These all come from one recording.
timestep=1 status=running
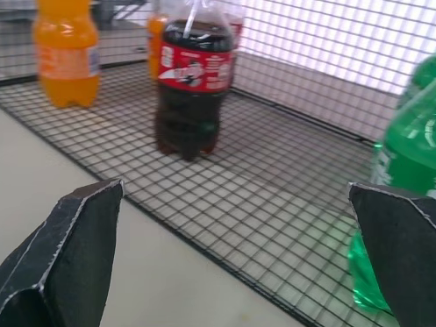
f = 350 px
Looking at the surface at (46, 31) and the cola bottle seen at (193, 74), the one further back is the surface at (46, 31).
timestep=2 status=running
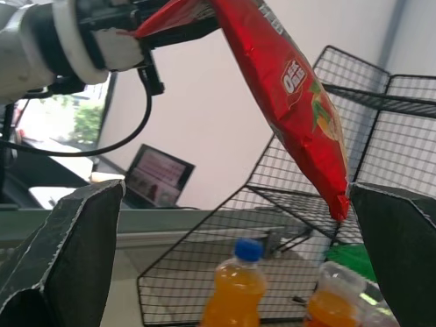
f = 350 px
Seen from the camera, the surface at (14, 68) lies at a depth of 237 mm.
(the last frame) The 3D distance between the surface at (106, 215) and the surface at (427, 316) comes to 74 mm.
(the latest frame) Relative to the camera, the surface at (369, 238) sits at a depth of 93 mm.
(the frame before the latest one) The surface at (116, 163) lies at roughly 295 mm from the camera.
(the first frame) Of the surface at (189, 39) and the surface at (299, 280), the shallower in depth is the surface at (299, 280).
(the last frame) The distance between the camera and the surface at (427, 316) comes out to 72 mm.
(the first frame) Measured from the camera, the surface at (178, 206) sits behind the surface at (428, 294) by 188 mm.
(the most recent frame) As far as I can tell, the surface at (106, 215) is 88 mm from the camera.
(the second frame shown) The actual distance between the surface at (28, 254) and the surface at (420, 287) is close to 78 mm.
